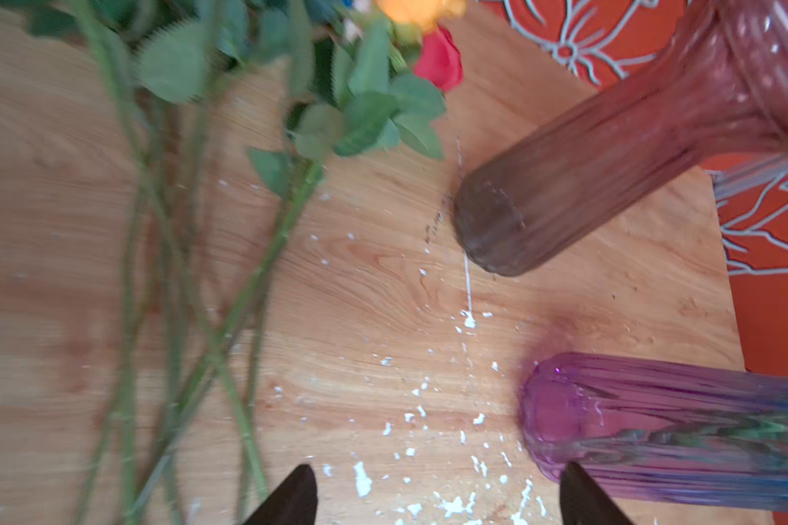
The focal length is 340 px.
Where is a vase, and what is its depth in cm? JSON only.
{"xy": [729, 92], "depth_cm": 14.3}
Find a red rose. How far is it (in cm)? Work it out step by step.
Position in the image: (439, 63)
Endpoints: (430, 80), (453, 42)
Span in the image = √((453 - 430)² + (80 - 42)²) = 44 px
Physical span ≈ 3.4 cm
Distance = focal length · physical span / span in the image = 340 · 3.4 / 44 = 26.3 cm
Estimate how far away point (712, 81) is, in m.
0.15
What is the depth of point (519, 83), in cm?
40.7
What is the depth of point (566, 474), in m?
0.09
